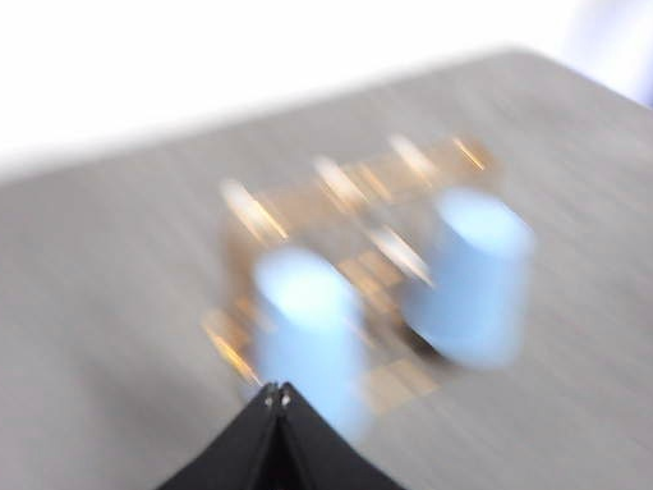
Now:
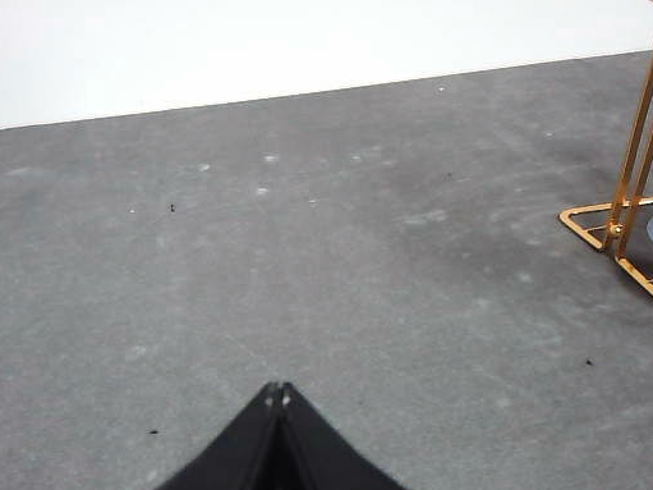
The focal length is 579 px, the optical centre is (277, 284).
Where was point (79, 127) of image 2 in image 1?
out of view
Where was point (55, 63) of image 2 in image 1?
out of view
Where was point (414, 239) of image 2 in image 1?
[99, 378]
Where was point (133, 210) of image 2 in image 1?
out of view
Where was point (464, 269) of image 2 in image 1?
[135, 407]
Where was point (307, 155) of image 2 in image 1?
[5, 271]
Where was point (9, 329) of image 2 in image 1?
out of view
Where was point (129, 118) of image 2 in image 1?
out of view
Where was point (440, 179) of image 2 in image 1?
[124, 296]
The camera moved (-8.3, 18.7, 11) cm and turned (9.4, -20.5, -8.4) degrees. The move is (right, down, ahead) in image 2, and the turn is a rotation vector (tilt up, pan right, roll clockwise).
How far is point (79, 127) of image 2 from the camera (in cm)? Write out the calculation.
Match in image 1: out of view, so can't triangulate
Depth ≈ 66.5 cm
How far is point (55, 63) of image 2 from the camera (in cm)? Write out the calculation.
Match in image 1: out of view, so can't triangulate
Depth ≈ 64.8 cm
